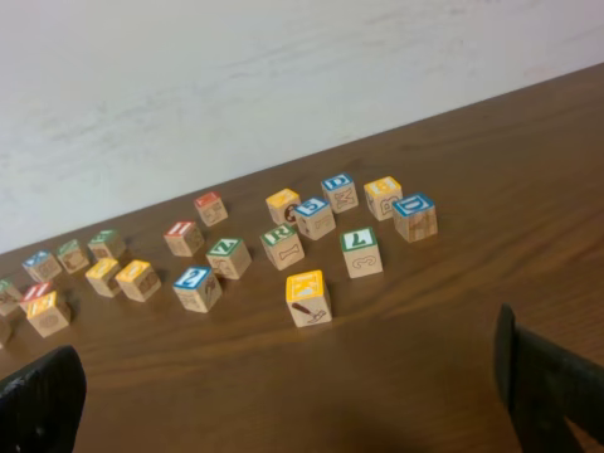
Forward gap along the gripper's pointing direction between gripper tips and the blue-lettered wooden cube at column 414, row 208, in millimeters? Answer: 273
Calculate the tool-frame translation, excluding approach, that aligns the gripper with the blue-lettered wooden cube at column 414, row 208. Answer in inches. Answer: right: 5 / down: 3
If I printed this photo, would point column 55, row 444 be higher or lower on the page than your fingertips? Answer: lower
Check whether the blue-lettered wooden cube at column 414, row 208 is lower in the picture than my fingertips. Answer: no
